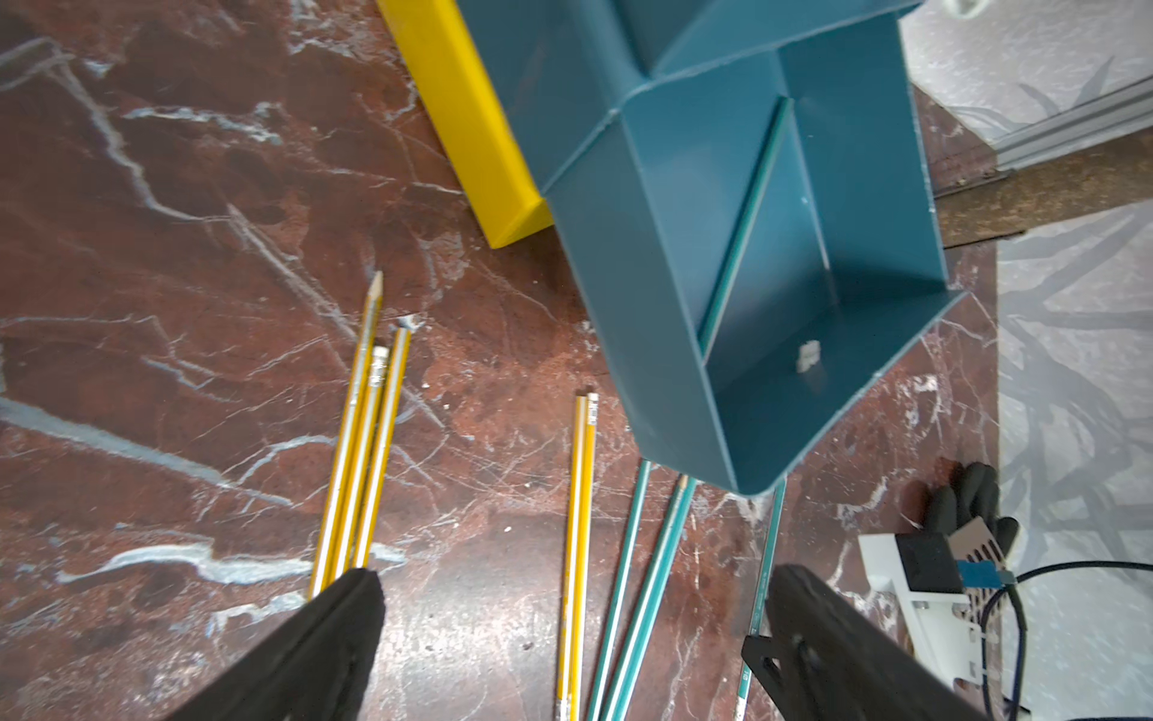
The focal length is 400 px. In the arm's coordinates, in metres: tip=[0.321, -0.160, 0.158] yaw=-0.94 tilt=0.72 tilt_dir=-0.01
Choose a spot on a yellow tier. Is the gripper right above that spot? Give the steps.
Yellow tier: pixel (461, 124)
Where the gripper would land: (452, 478)
Error right in the picture ≈ -0.008 m, after correcting for the viewing angle (in raw pixels, the point is right of the landing spot)
Error up in the picture ≈ 0.164 m
Picture right, in the arm's axes = (cos(yaw), sin(yaw)) = (cos(-0.94), sin(-0.94)) = (0.590, -0.808)
Picture up, in the arm's axes = (-sin(yaw), cos(yaw)) = (0.808, 0.590)
Move = error right × picture right + error up × picture up = -0.008 × (0.590, -0.808) + 0.164 × (0.808, 0.590) = (0.128, 0.103) m
Target = tip + move = (0.321, -0.160) + (0.128, 0.103) = (0.449, -0.057) m
Length of the move = √(0.128² + 0.103²) = 0.164 m
Lined up (within 0.02 m)? 0.164 ≥ 0.02, so no
